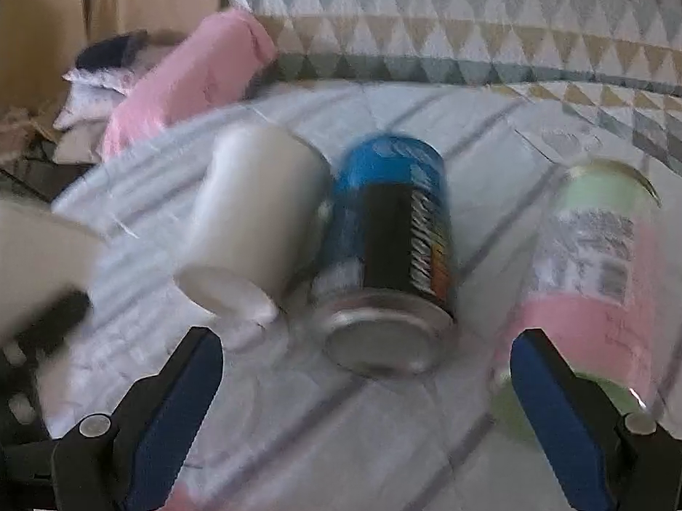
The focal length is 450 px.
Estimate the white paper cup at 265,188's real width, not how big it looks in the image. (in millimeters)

About 59 mm, judging by the image.

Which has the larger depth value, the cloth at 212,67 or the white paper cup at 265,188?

My answer is the cloth.

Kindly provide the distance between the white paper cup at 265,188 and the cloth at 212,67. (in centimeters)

Somewhere around 83.8 cm.

